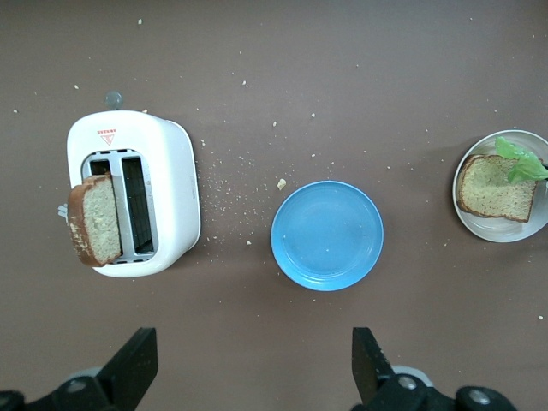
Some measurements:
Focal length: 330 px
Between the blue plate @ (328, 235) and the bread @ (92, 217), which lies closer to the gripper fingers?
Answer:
the bread
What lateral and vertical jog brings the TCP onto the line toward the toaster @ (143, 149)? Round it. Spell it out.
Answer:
sixteen centimetres to the left and twelve centimetres up
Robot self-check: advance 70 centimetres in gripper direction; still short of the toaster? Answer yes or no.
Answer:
no
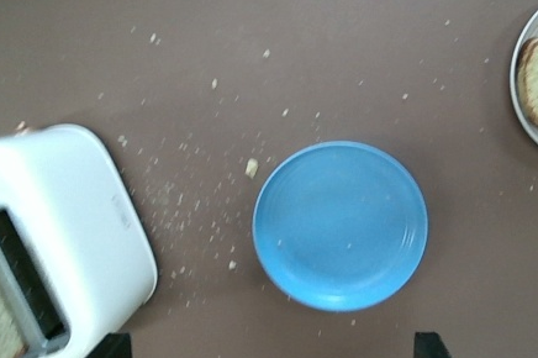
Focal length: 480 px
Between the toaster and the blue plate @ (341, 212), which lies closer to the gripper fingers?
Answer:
the toaster
